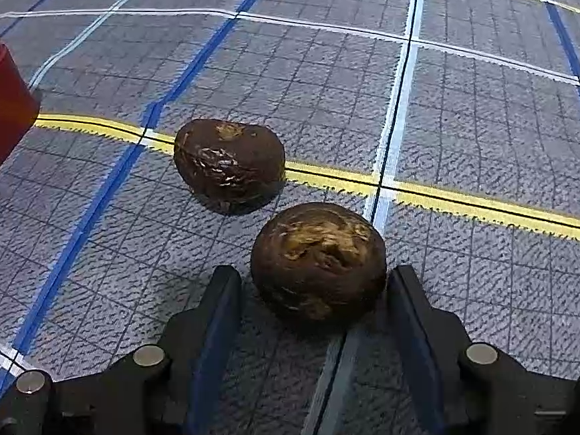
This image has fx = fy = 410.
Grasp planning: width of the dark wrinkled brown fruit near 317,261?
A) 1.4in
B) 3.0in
A
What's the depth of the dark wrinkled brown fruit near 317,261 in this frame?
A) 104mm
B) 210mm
A
